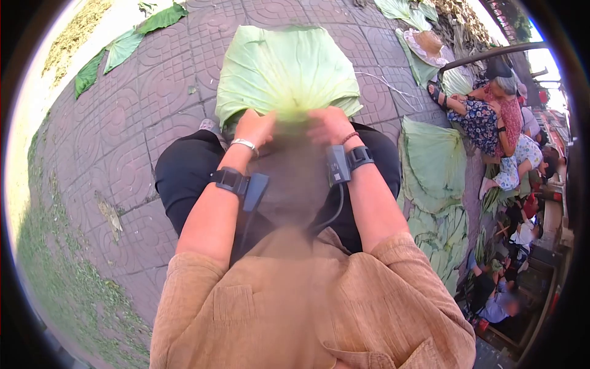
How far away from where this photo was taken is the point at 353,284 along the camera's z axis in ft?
0.767

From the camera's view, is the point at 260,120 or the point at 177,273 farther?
the point at 260,120

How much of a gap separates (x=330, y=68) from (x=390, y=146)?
0.283m

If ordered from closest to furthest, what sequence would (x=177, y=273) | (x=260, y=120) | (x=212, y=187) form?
(x=177, y=273) → (x=212, y=187) → (x=260, y=120)

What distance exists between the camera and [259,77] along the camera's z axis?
417 mm

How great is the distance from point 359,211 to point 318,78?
35.2 centimetres

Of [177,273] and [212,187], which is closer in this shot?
[177,273]

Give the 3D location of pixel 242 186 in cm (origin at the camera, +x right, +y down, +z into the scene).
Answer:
(-8.5, 0.2, 31.2)

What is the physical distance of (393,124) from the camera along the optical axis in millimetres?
843

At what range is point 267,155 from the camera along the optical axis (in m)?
0.735

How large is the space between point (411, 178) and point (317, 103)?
74.7 centimetres

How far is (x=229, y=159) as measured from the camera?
0.309 m

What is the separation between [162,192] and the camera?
283 millimetres

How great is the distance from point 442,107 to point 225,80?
130.0cm

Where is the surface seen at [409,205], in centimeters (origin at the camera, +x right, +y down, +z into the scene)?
(65.7, 10.9, 91.7)

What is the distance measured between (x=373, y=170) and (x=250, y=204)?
0.228m

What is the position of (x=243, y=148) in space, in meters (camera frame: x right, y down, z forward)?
(-0.084, -0.062, 0.310)

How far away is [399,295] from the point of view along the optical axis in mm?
175

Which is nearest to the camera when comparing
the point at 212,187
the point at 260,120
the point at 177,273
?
the point at 177,273

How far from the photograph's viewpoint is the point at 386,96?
2.685 ft

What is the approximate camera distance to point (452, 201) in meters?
0.933

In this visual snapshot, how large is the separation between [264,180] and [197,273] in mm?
184
